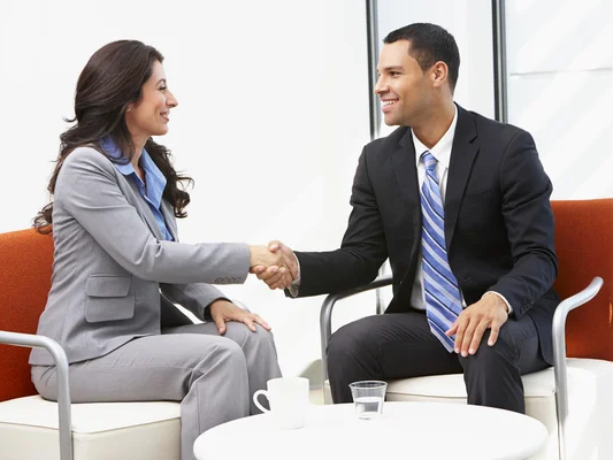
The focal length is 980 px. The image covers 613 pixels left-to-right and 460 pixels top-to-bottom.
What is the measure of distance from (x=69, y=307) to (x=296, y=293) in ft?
2.47

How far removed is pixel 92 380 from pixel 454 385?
979 mm

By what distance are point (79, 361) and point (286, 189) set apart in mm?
2513

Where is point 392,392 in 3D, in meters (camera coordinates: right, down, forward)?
(0.24, 0.46, 2.76)

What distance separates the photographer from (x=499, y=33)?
432 centimetres

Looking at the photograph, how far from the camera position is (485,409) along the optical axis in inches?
88.5

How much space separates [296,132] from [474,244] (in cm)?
226

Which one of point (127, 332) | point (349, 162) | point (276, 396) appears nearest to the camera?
point (276, 396)

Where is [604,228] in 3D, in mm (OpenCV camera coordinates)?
(903, -5, 2948)

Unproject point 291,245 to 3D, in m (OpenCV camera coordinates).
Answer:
(-0.08, 0.08, 5.06)

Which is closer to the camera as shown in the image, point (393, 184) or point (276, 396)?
point (276, 396)

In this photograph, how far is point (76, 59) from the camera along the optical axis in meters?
4.18

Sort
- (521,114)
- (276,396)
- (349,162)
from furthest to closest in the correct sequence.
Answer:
1. (349,162)
2. (521,114)
3. (276,396)

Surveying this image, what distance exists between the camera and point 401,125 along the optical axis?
313 centimetres

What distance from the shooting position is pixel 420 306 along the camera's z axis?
119 inches

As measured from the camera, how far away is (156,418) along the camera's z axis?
2.43 m

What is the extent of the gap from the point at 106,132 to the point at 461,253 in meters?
1.10

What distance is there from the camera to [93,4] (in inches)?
166

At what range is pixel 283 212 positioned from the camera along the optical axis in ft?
16.4

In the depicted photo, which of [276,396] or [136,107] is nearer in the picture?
[276,396]

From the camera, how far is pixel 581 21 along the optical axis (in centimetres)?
397

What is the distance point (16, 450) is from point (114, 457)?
0.92 ft

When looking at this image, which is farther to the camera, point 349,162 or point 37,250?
point 349,162
